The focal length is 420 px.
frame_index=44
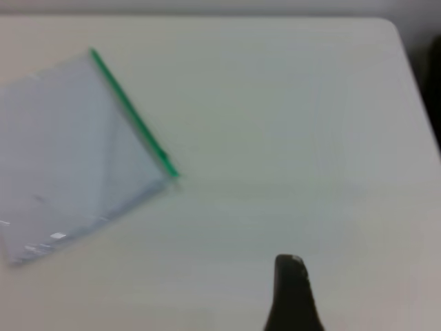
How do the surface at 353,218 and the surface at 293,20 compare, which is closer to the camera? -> The surface at 353,218.
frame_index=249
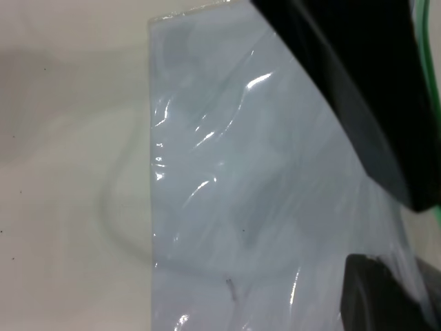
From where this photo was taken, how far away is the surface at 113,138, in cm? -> Approximately 32.3 cm.
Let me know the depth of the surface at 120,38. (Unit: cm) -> Approximately 36.3 cm.
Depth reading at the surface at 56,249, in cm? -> Approximately 29.7 cm.
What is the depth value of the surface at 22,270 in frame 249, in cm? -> Approximately 29.7 cm.
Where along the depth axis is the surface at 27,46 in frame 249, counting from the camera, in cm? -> Approximately 39.3 cm.
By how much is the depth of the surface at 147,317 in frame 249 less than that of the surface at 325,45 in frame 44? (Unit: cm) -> 44.0 cm.
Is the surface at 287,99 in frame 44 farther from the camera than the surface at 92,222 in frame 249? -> Yes.
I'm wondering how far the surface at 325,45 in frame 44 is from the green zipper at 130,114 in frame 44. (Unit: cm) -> Approximately 34.2 cm.
